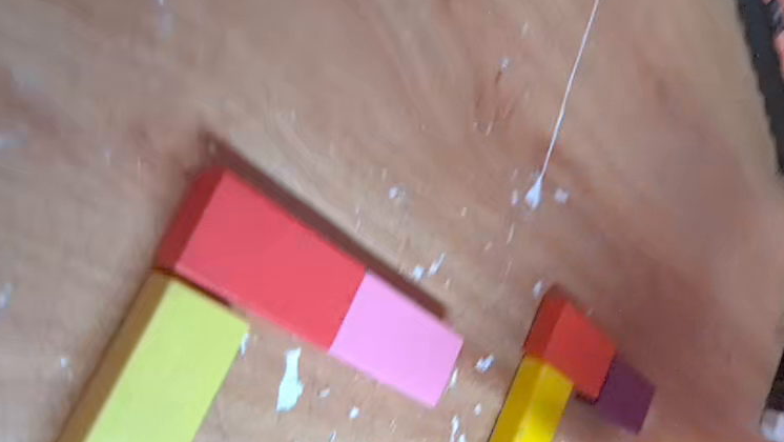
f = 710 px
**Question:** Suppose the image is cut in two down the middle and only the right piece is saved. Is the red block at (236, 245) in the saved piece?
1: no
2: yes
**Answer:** 1: no

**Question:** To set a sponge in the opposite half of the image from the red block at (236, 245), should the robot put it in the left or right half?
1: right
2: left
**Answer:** 1: right

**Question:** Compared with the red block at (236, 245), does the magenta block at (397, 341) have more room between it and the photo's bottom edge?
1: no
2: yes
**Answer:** 1: no

